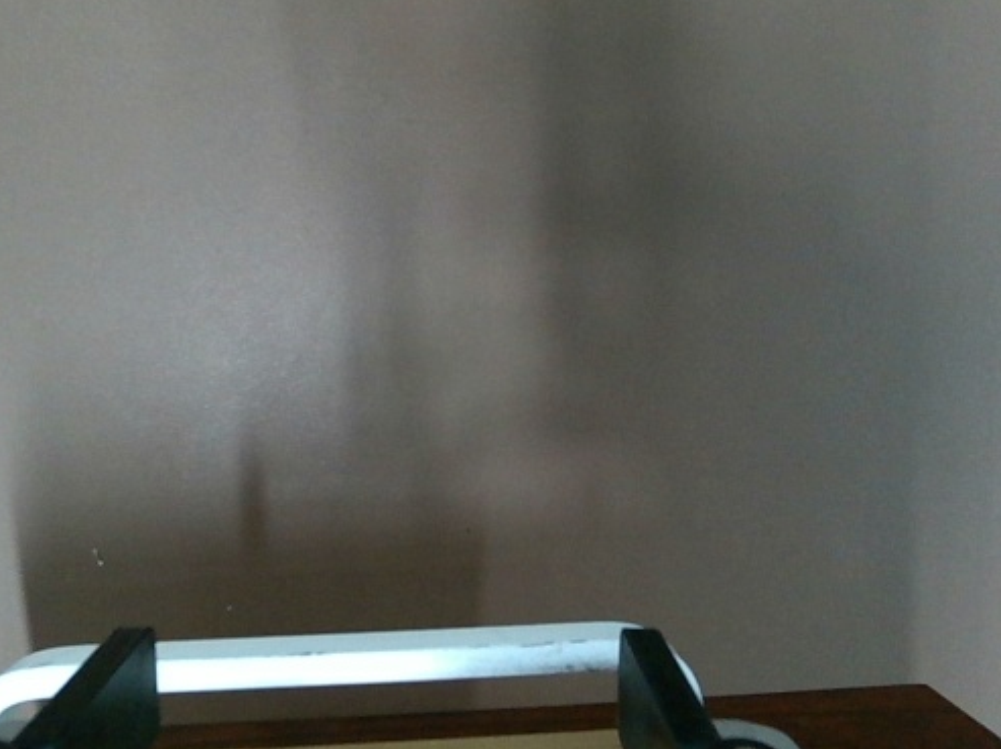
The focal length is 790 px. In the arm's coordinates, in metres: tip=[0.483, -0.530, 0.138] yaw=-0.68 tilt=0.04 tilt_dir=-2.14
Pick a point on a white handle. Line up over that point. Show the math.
White handle: at (331, 660)
Where the gripper would land: (411, 461)
Gap right in the image ≈ -0.013 m
Gap up in the image ≈ -0.008 m
Image right, in the arm's axes = (cos(yaw), sin(yaw)) = (cos(-0.68), sin(-0.68)) = (0.778, -0.629)
Image up, in the arm's axes = (-sin(yaw), cos(yaw)) = (0.629, 0.778)
Move = gap right × image right + gap up × image up = -0.013 × (0.778, -0.629) + (-0.008) × (0.629, 0.778) = (-0.015, 0.002) m
Target = tip + move = (0.483, -0.530) + (-0.015, 0.002) = (0.468, -0.528) m
Distance to move = √((-0.015)² + 0.002²) = 0.015 m
Lined up to begin with (within 0.02 m)? 0.015 < 0.02, so yes
